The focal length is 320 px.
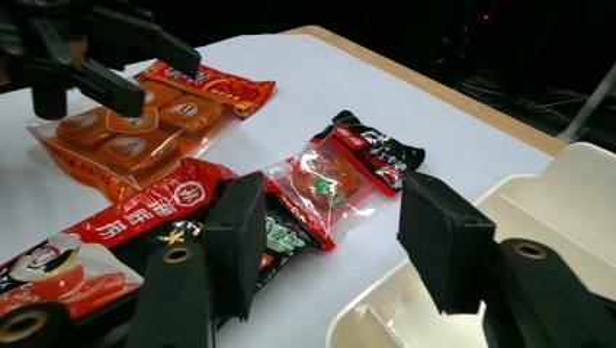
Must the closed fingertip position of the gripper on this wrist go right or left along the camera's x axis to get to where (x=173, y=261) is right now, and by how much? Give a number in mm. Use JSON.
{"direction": "left", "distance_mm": 36}

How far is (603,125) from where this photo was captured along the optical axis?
60.77 inches

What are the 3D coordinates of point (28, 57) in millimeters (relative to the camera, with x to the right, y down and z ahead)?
(-167, -70, 188)

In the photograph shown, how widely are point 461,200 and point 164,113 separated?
360 millimetres

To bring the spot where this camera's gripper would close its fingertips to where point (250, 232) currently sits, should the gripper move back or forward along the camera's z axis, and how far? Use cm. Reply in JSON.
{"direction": "back", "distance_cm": 3.6}

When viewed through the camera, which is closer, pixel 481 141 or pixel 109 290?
pixel 109 290

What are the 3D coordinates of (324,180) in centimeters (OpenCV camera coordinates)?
(1.6, 0.6, 29.0)

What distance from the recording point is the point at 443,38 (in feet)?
5.060

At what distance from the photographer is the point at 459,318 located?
222mm

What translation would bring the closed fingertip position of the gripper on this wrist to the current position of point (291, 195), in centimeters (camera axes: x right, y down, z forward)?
(-2.4, 1.3, 17.8)

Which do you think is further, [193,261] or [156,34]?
[156,34]

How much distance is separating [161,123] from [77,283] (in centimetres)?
19.9

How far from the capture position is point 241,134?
14.69 inches

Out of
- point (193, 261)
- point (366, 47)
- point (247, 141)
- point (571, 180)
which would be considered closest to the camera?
point (193, 261)

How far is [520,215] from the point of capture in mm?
221

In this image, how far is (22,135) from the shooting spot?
14.29 inches

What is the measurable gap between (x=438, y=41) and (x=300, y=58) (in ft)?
4.101

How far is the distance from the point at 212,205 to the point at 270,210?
0.181 ft

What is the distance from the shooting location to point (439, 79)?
5.508 ft

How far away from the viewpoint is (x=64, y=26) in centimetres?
22.3

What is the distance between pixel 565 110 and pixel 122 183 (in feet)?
6.610

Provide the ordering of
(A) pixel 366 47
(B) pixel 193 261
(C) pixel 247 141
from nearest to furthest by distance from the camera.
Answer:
1. (B) pixel 193 261
2. (C) pixel 247 141
3. (A) pixel 366 47

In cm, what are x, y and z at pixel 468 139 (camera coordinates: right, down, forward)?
(19.0, -4.0, 37.1)

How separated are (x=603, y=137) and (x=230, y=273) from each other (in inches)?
78.76

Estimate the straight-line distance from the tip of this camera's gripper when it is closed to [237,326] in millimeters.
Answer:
155

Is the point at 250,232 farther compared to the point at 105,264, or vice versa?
the point at 105,264

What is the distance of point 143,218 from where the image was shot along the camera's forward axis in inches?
9.79
